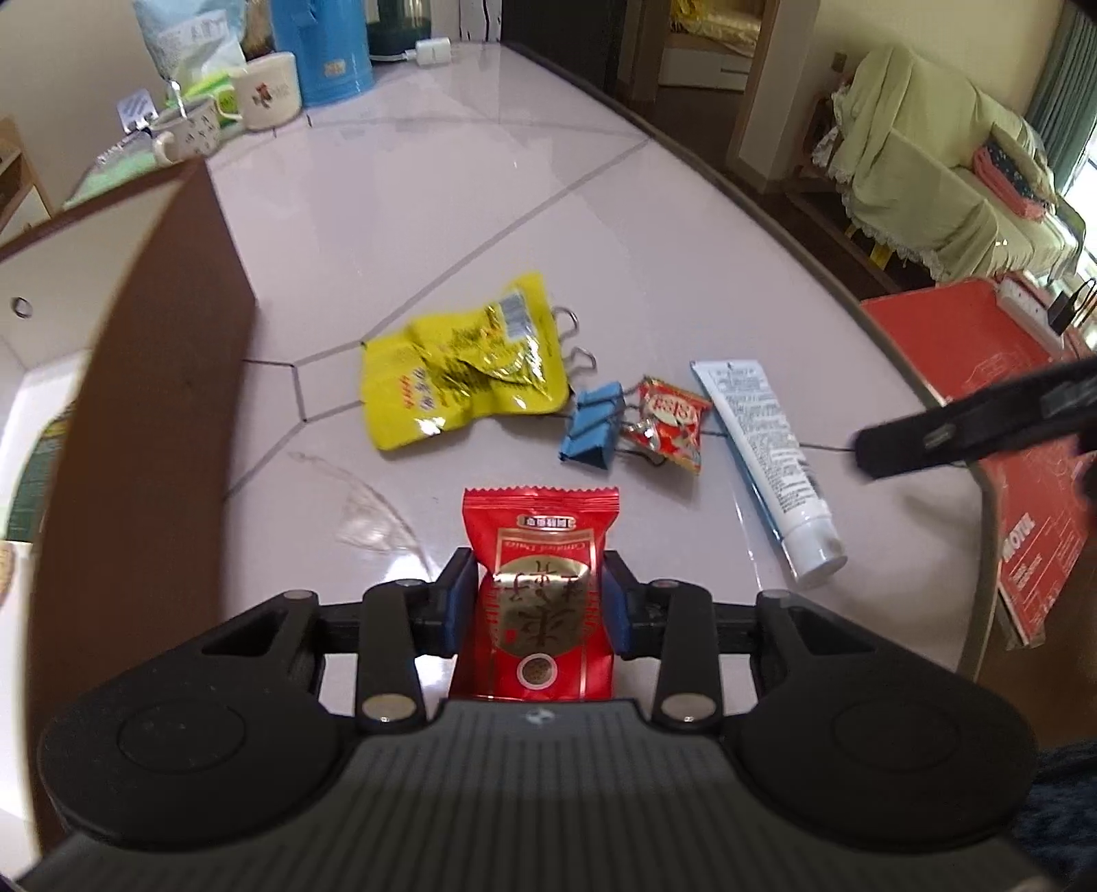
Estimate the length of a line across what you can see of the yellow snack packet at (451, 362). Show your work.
Actual size: about 10.5 cm
Edges: (360, 384), (558, 338)
Apparent size = sqrt((558 - 360)^2 + (384 - 338)^2) = 203 px
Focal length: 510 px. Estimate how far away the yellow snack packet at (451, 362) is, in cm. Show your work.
Distance from the camera = focal length * actual size / apparent size = 510 * 10.5 / 203 = 26.4 cm
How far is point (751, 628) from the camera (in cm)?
8.9
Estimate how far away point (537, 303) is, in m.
0.253
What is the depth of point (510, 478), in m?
0.243
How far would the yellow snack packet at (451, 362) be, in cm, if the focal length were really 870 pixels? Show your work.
Distance from the camera = focal length * actual size / apparent size = 870 * 10.5 / 203 = 45.0 cm
